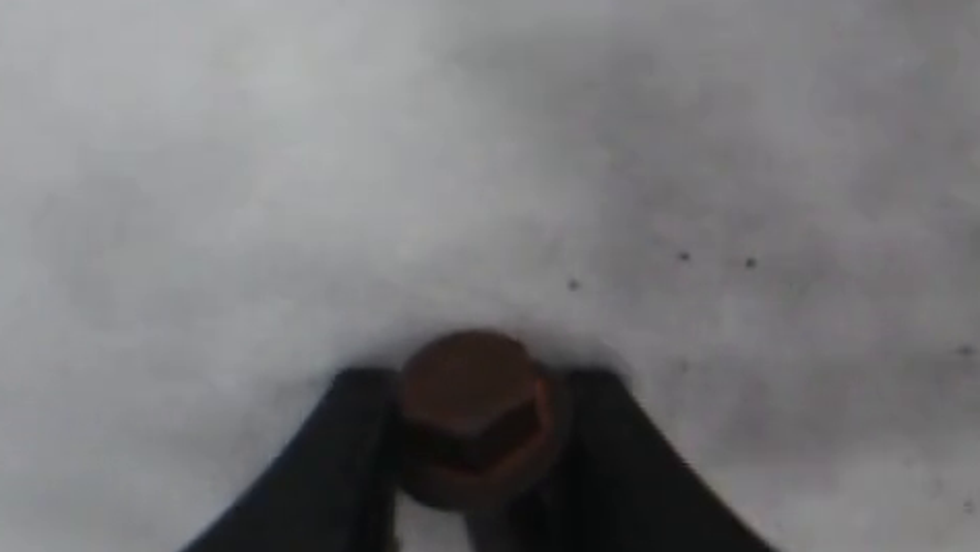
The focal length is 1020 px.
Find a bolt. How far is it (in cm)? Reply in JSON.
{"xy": [482, 406], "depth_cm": 10.2}
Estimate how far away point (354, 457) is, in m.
0.092
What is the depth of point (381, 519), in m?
0.100
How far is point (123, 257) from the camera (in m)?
0.105
